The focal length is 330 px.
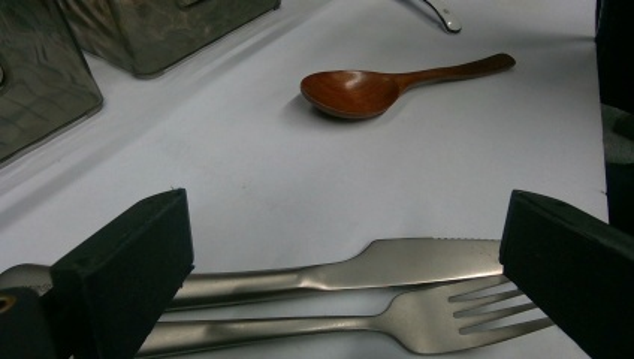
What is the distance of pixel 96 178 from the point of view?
0.490 feet

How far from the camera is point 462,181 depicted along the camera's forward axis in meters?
0.17

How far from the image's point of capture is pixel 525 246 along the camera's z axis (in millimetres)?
72

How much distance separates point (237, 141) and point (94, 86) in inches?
3.17

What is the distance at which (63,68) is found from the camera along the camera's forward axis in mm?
152

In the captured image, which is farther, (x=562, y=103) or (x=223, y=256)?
(x=562, y=103)

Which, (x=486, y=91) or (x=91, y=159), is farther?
(x=486, y=91)

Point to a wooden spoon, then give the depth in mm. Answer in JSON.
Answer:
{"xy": [374, 84], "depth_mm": 197}

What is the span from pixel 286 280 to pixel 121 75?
168mm

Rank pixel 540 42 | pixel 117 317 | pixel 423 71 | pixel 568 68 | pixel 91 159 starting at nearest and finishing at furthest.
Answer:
pixel 117 317 → pixel 91 159 → pixel 423 71 → pixel 568 68 → pixel 540 42

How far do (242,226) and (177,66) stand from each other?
13.1 cm

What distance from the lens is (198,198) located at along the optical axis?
148 millimetres

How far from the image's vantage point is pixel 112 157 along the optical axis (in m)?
0.16

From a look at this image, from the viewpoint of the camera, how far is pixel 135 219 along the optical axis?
71 mm

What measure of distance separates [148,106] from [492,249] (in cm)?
19.1

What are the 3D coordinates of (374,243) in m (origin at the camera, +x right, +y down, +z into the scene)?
(0.024, 0.027, 0.139)

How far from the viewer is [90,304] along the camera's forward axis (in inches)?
2.17

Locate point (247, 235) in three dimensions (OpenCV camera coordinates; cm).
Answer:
(-3.0, 2.4, 13.8)

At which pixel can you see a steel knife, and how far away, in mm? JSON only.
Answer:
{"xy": [389, 265], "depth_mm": 132}
